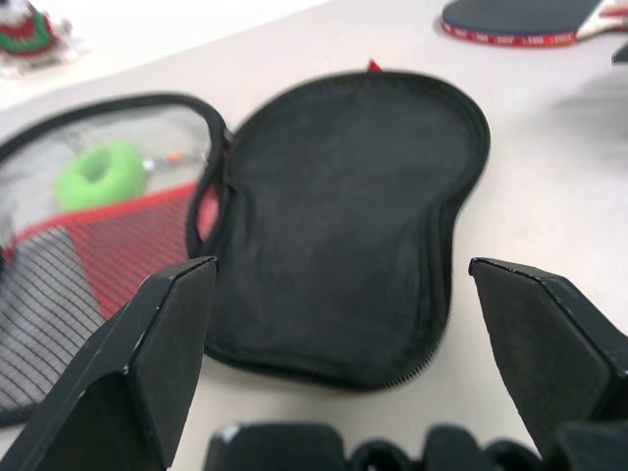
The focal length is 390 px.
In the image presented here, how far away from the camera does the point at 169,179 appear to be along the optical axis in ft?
0.890

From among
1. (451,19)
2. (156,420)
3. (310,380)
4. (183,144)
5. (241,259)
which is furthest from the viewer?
(451,19)

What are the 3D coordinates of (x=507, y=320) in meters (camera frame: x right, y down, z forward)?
(0.044, 0.019, 0.088)

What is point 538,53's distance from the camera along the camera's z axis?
33.9 cm

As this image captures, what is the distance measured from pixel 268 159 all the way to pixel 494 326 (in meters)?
0.198

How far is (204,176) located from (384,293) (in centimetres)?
14.3

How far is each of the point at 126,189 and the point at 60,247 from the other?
0.187ft

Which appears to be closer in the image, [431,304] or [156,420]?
[156,420]

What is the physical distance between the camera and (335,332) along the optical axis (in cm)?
17.2

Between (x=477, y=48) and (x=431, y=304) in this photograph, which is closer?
(x=431, y=304)

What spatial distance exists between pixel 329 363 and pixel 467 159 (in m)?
0.151

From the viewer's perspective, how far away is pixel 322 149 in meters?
0.263

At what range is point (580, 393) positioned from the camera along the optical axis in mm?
64

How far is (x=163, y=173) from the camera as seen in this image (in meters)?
0.277

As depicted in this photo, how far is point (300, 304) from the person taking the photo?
0.607 ft

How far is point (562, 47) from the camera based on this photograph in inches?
13.38

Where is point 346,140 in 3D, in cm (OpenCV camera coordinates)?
(2.3, -6.6, 26.6)

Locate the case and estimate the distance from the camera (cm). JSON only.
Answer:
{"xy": [343, 226], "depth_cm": 21.5}
